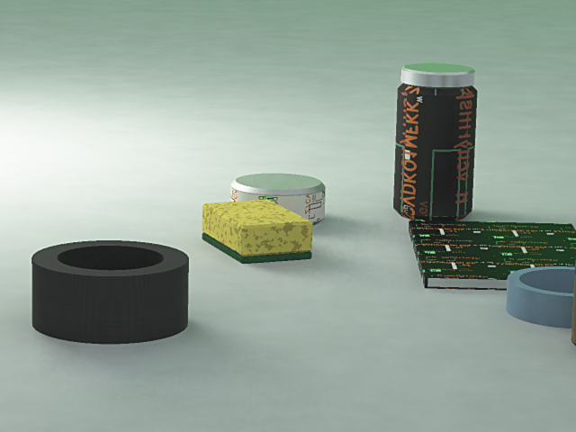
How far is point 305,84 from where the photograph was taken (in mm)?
2600

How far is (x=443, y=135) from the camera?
5.726 feet

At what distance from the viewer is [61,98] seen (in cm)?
242.5

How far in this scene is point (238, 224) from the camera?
5.224 feet

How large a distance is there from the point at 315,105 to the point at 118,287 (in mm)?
1104

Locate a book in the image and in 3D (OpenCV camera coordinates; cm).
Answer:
[487,251], at (16.4, 2.9, 161.4)

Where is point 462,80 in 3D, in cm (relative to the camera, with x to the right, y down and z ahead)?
(15.5, -12.0, 174.4)

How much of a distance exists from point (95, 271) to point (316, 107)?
108.0 centimetres

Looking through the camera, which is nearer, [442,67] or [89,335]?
[89,335]

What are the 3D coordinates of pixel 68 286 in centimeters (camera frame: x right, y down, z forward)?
(-15.0, 4.8, 134.6)

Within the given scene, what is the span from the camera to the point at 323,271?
1572mm

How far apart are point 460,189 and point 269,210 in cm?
20.7

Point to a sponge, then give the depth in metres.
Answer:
[256, 231], 1.588 metres

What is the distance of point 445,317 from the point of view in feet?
4.729

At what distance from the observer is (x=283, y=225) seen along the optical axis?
159.6 cm

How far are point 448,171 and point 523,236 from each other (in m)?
0.113

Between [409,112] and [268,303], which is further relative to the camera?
[409,112]

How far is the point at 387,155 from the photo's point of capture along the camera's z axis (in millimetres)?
2094

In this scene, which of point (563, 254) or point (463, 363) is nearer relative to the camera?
point (463, 363)
